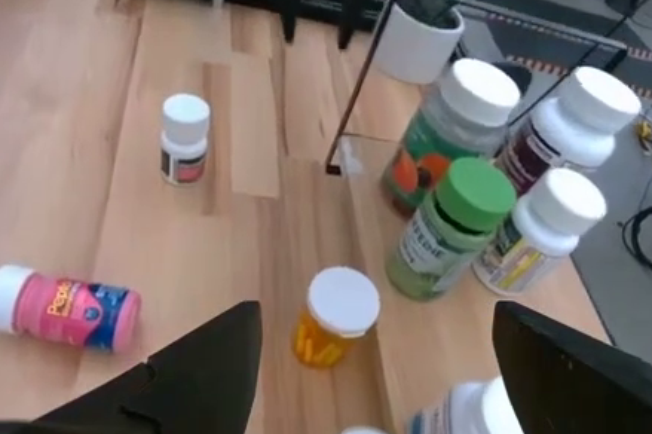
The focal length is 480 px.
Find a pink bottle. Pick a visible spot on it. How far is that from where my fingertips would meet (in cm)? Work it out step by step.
Where the fingertips would meet: pixel (385, 318), depth ≈ 10.9 cm
Pink bottle: pixel (72, 312), depth ≈ 26.8 cm
Ahead = object depth - fingertip depth = 26.8 - 10.9 = 15.9 cm
Right of the fingertips ≈ -16.0 cm
Down from the fingertips ≈ 2.4 cm
Distance = √(ahead² + right² + down²) = √(15.9² + (-16.0)² + 2.4²) = 22.7 cm
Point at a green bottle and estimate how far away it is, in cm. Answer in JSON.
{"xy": [462, 211], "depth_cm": 27.1}
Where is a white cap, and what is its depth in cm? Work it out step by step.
Pixel: (343, 292)
Edge pixels: (309, 284), (376, 317)
Span in pixels = √((376 - 309)² + (317 - 284)²) = 75 px
Actual span ≈ 4.5 cm
Depth = focal length × actual span / span in pixels = 480 × 4.5 / 75 = 28.8 cm
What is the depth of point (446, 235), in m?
0.286
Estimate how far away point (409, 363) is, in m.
0.305
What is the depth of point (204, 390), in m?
0.071
